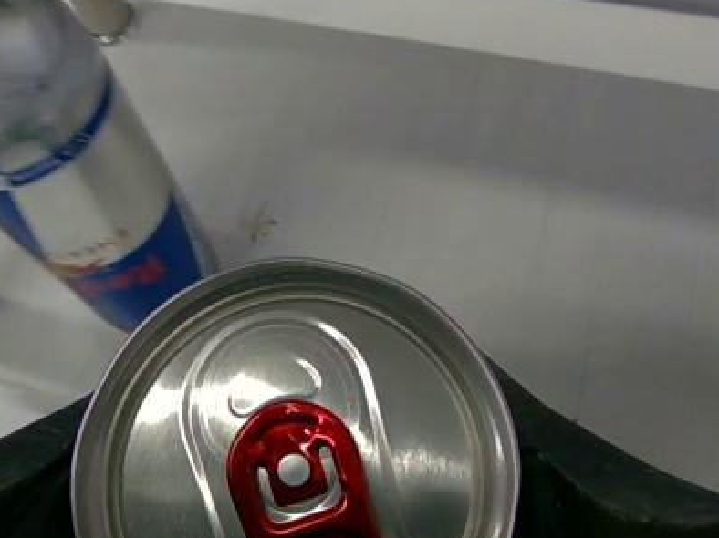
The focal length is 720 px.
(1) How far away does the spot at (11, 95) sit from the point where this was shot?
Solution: 16.6 cm.
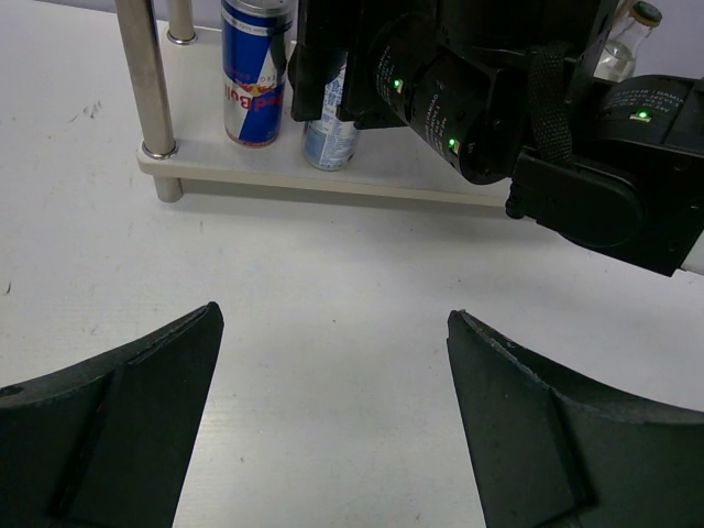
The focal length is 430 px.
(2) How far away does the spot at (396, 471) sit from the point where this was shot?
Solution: 35.9 cm.
